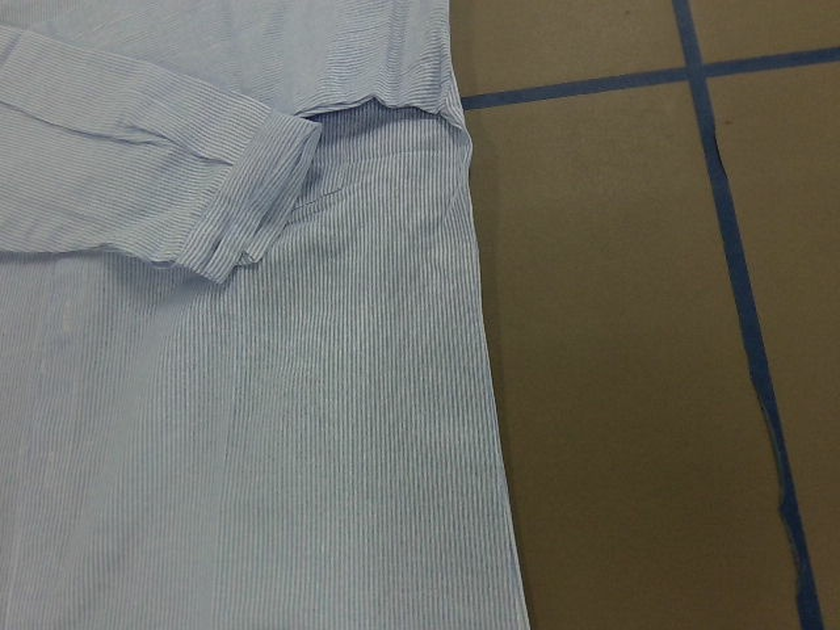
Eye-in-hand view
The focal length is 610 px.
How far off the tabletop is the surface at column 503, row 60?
0.0 cm

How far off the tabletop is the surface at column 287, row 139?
1.7 cm

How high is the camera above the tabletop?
33.5 cm

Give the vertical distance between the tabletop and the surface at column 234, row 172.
2.1 cm

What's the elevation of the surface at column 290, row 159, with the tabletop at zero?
1.7 cm

